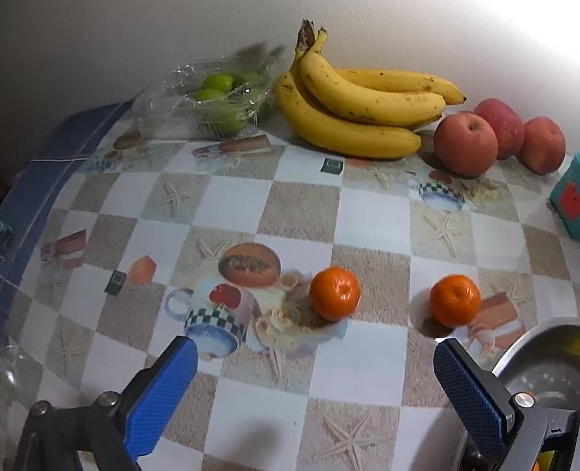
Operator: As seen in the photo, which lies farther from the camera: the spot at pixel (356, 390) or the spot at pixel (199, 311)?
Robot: The spot at pixel (199, 311)
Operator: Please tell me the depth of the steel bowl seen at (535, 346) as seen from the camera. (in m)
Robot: 0.149m
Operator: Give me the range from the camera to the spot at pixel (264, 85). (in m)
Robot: 0.334m
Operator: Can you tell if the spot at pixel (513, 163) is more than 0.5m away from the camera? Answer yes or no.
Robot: No
